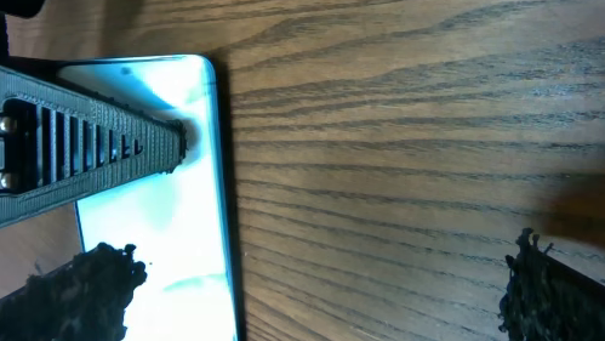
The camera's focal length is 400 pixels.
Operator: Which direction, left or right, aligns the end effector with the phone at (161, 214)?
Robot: Left
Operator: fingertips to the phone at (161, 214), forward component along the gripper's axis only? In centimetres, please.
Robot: 8.2 cm
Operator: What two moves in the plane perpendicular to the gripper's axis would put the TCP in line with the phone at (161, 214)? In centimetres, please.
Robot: Left: 7.9 cm, then down: 4.8 cm
